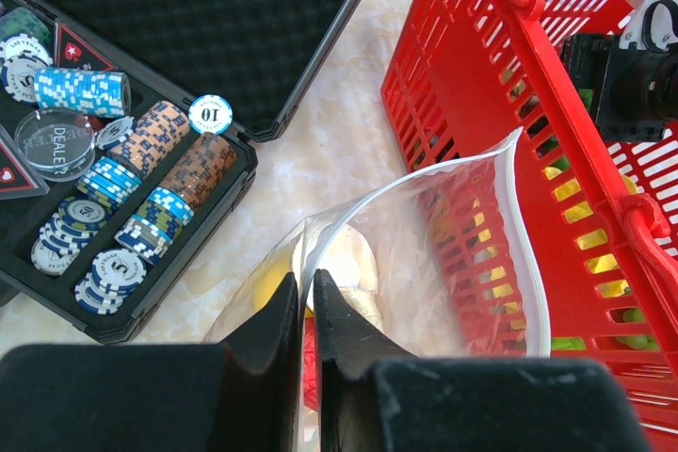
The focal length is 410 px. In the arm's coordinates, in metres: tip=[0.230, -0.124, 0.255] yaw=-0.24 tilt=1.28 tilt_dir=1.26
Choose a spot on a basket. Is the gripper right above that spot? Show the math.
Basket: at (613, 231)
Going straight down, the gripper lands at: (252, 345)
Gap right in the picture ≈ 0.174 m
Gap up in the picture ≈ 0.044 m
Picture right, in the arm's axes = (cos(yaw), sin(yaw)) = (cos(-0.24), sin(-0.24)) = (0.971, -0.238)
Picture up, in the arm's axes = (-sin(yaw), cos(yaw)) = (0.238, 0.971)
Move = gap right × picture right + gap up × picture up = 0.174 × (0.971, -0.238) + 0.044 × (0.238, 0.971) = (0.179, 0.001) m
Goal = tip + move = (0.230, -0.124) + (0.179, 0.001) = (0.409, -0.123) m
Length of the move = √(0.179² + 0.001²) = 0.179 m
Lined up (within 0.02 m)? 0.179 ≥ 0.02, so no
